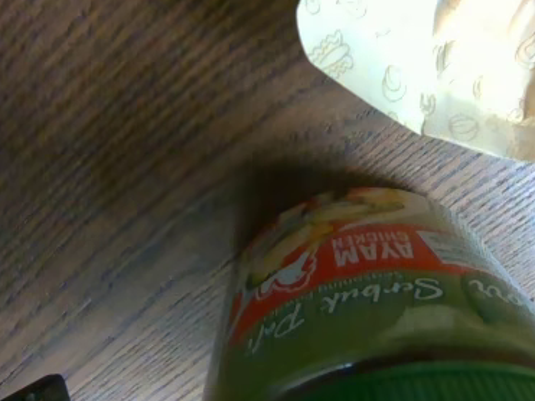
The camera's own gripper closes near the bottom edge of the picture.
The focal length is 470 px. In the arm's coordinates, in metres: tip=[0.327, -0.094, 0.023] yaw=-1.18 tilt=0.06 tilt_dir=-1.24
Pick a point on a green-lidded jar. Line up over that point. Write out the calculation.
Green-lidded jar: pixel (397, 380)
Going straight down, the gripper lands at: (310, 307)
Error right in the image ≈ 0.009 m
Error up in the image ≈ 0.030 m (measured in the arm's xy plane; from this camera angle, the point appears below the landing spot)
Image right, in the arm's axes = (cos(yaw), sin(yaw)) = (cos(-1.18), sin(-1.18)) = (0.381, -0.925)
Image up, in the arm's axes = (-sin(yaw), cos(yaw)) = (0.925, 0.381)
Move = error right × image right + error up × image up = 0.009 × (0.381, -0.925) + 0.030 × (0.925, 0.381) = (0.031, 0.003) m
New position = tip + move = (0.327, -0.094) + (0.031, 0.003) = (0.358, -0.091) m
Length of the move = √(0.031² + 0.003²) = 0.031 m
Lined up before the move (within 0.02 m)? 0.031 ≥ 0.02, so no
